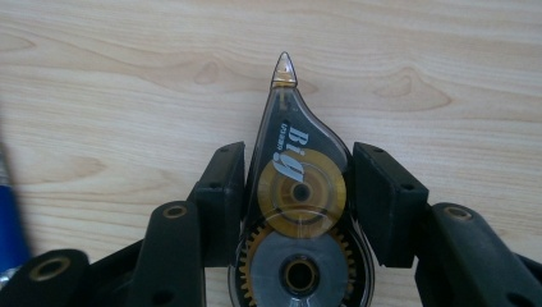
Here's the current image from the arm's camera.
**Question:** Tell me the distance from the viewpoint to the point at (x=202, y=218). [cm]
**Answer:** 7.3 centimetres

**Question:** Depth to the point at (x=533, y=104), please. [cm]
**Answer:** 13.6 centimetres

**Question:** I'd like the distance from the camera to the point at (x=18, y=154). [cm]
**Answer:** 13.6 centimetres

